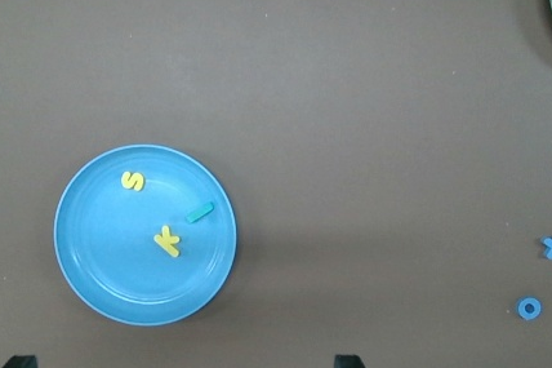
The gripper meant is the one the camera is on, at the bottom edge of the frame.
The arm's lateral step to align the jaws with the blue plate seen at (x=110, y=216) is 11.1 centimetres to the left.
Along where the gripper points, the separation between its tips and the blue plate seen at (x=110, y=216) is 39.1 centimetres.
